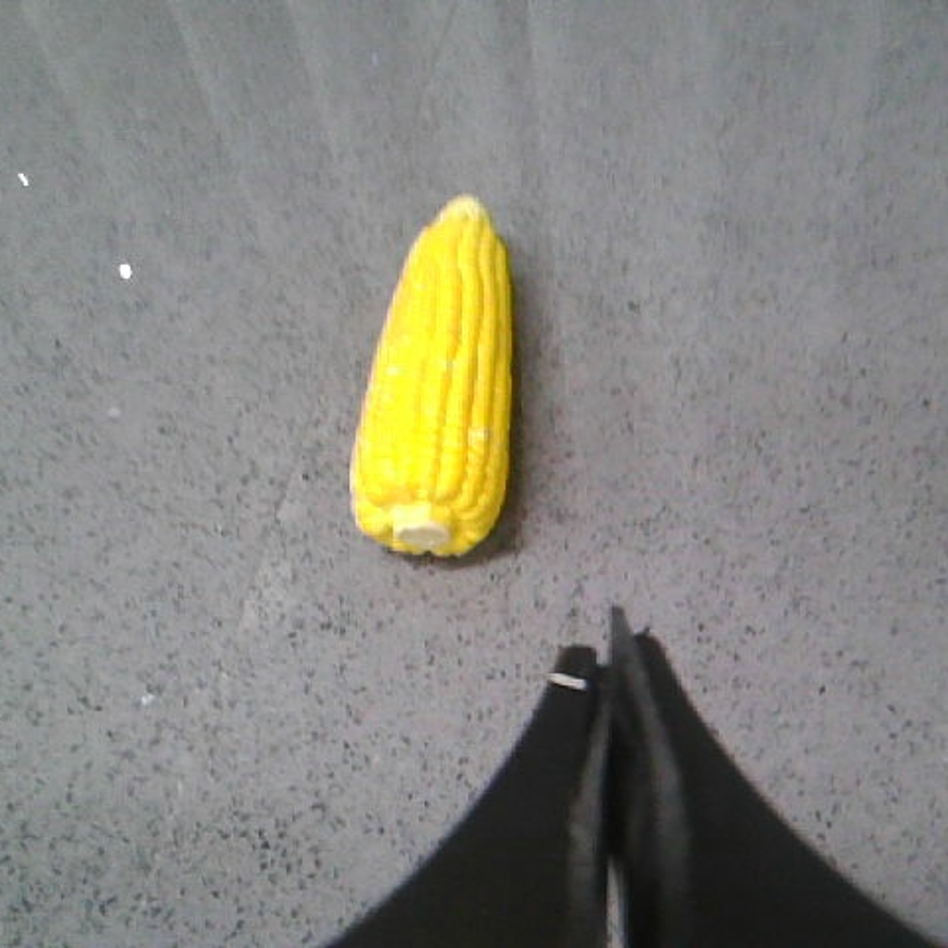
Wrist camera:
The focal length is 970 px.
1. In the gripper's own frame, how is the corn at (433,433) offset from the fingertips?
left 5.7cm, down 3.4cm, forward 19.8cm
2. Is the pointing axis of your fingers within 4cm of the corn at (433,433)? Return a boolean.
false
